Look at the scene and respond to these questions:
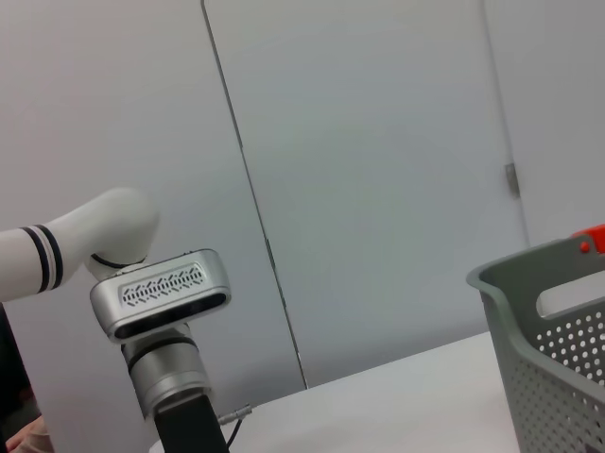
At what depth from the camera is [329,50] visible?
0.767 meters

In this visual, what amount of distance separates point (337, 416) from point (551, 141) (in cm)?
44.3

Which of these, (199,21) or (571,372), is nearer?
(571,372)

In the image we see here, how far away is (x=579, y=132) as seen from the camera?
69.5 cm

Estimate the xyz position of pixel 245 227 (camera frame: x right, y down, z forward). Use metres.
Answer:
(-0.088, -0.003, 0.799)

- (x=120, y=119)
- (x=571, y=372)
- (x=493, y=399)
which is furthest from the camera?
(x=120, y=119)

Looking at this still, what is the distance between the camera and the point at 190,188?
0.782m

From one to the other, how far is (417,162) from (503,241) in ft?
0.570

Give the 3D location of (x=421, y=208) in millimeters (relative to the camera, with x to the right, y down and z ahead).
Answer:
(161, -31, 819)

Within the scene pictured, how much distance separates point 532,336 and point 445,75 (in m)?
0.424

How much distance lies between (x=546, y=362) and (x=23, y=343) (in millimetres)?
706

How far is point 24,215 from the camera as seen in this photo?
0.768m

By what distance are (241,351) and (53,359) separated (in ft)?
0.858

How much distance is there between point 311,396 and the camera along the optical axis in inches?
29.80

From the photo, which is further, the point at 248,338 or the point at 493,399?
the point at 248,338

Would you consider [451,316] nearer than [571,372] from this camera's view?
No

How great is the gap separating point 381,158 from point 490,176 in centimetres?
15.9

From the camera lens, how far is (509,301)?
0.480 metres

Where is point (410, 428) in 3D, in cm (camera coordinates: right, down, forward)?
(11.0, 21.3, 61.7)

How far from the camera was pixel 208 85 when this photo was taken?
0.761m

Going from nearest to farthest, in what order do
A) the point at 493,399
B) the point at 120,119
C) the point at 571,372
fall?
the point at 571,372, the point at 493,399, the point at 120,119

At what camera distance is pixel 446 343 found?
85.5 cm

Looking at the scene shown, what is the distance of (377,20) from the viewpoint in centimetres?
76.5
